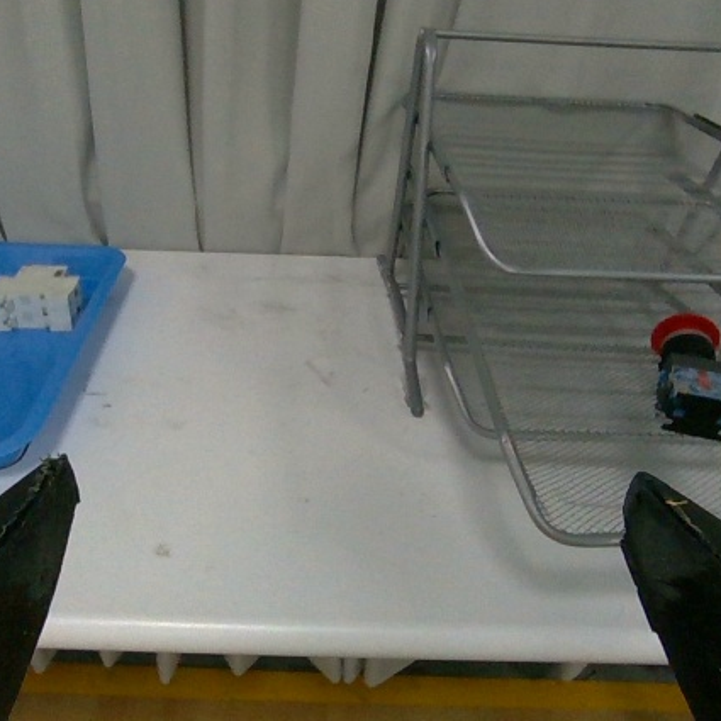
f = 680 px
[request] left or right for the rack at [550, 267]
[reply] right
[request] State whether the button appears left or right of the gripper.
[reply] right
[request] Forward gap along the gripper's axis between gripper tips and the button in centimetres? Round it. Number only.
[reply] 24
[request] how far do the fingers have to go forward to get to the rack
[centimetres] Round it. Number only.
[reply] 30
